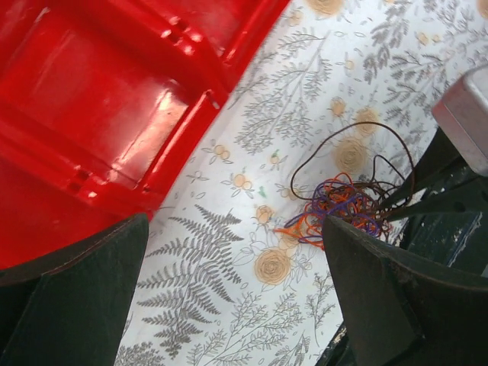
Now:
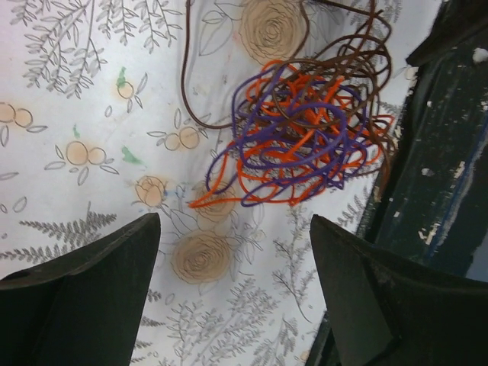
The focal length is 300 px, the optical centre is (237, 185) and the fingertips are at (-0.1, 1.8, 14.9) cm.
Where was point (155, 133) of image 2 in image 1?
[278, 185]
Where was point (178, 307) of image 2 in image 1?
[246, 294]
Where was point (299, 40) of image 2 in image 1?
[361, 165]
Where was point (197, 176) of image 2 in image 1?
[289, 216]
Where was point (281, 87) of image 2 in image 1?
[343, 188]
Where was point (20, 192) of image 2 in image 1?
[204, 189]
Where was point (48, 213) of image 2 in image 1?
[210, 205]
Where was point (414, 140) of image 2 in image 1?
[410, 243]
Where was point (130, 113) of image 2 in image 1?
[271, 170]
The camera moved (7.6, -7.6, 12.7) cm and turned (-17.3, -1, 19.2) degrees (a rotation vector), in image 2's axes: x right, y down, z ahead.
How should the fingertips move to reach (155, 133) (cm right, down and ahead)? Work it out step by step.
Match in image 1: (278, 185)
Lens distortion: small
Without the rotation = (278, 185) rotated by (17.3, 1, -19.2) degrees = (268, 78)
Disparity in x = 268 − 155 = 113 px
Pixels from centre = 268 − 237 = 31 px
Depth = (focal length × move right − pixels from centre × move ahead) / disparity = (300 × 7.6 − 31 × 12.7) / 113 = (2280 − 393.7) / 113 = 1886.3 / 113 = 16.7 cm
Right of the camera = (x − centre x) × depth / focal length = (155 − 237) × 16.7 / 300 = -4.6 cm
Down from the camera = (y − centre y) × depth / focal length = (133 − 185) × 16.7 / 300 = -2.9 cm
From the fingertips = (right, down, depth) − fingertips = (-4.6, -2.9, 16.7) − (-0.1, 1.8, 14.9) = (-4.5, -4.7, 1.8) cm
Would closing now pinch that exact spot? no
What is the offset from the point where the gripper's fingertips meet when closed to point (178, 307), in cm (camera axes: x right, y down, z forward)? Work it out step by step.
Match in image 1: (246, 294)
Lens distortion: small
Without the rotation = (246, 294) rotated by (17.3, 1, -19.2) degrees = (269, 191)
Disparity in y = 191 − 307 = -116 px
Pixels from centre = 191 − 185 = 6 px
Depth = (focal length × move down − pixels from centre × move ahead) / disparity = (300 × (-7.6) − 6 × 12.7) / (-116) = (-2280 − 76.2) / (-116) = -2356.2 / (-116) = 20.3 cm
Right of the camera = (x − centre x) × depth / focal length = (178 − 237) × 20.3 / 300 = -4.0 cm
Down from the camera = (y − centre y) × depth / focal length = (307 − 185) × 20.3 / 300 = 8.3 cm
From the fingertips = (right, down, depth) − fingertips = (-4.0, 8.3, 20.3) − (-0.1, 1.8, 14.9) = (-3.9, 6.5, 5.4) cm
Would closing now pinch that exact spot? no
